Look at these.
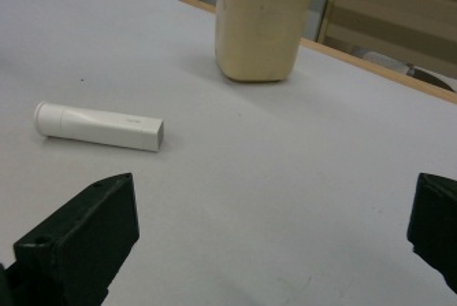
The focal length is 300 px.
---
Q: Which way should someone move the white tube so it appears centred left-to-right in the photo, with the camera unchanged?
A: Right
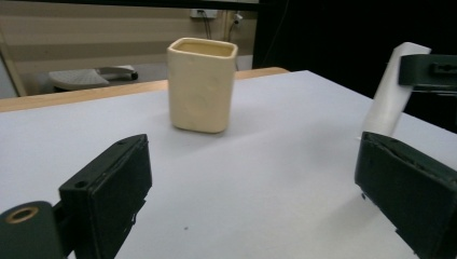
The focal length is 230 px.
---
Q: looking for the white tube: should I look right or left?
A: Right
